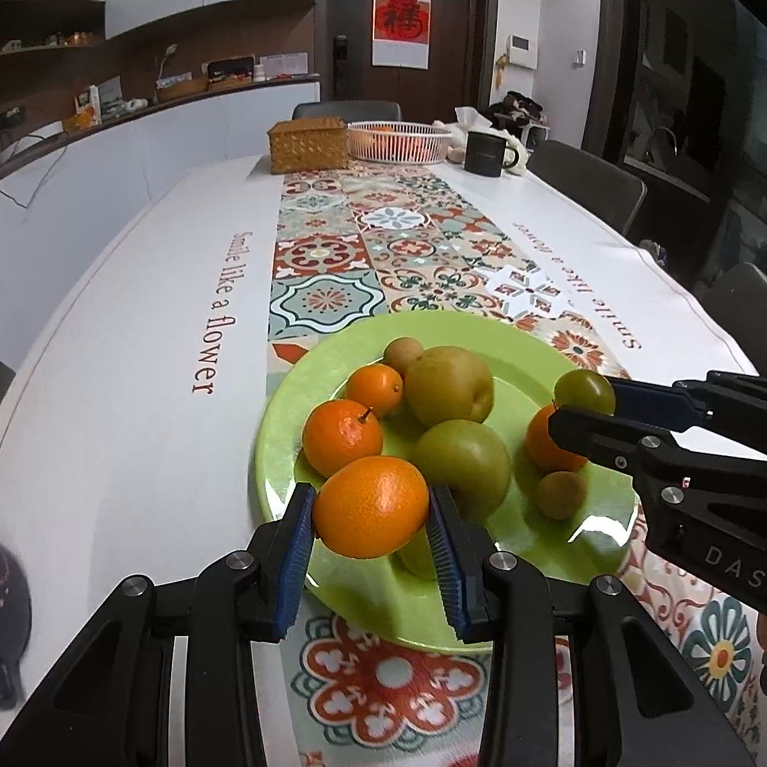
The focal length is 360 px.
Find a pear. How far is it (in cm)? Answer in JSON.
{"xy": [455, 385], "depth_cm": 17.7}
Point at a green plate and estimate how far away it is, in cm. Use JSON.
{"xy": [527, 354], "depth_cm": 23.7}
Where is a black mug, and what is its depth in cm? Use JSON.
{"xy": [483, 152], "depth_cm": 60.4}
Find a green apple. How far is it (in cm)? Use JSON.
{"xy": [459, 461], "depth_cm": 14.6}
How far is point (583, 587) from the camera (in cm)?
7.0
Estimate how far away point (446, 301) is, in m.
0.30
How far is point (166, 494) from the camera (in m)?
0.18
